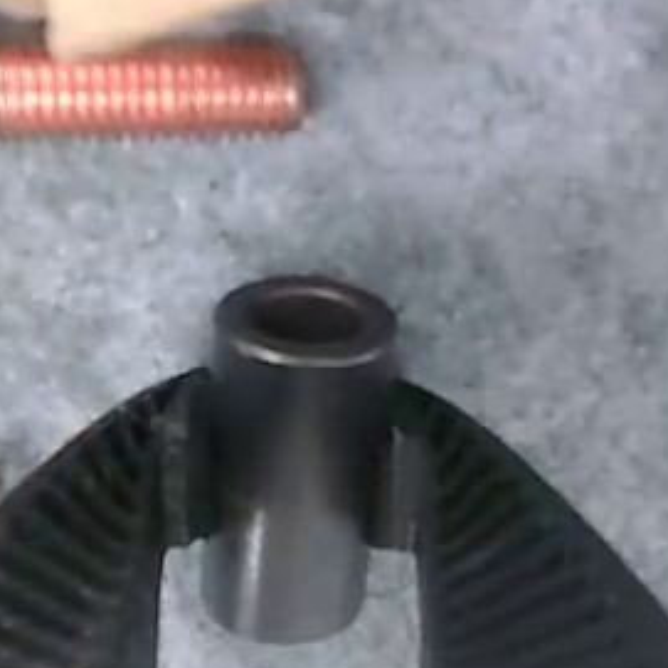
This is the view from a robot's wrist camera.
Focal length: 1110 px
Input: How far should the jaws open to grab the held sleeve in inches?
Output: 0.8
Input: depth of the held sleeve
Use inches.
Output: 4.3
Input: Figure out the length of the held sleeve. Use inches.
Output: 1.5
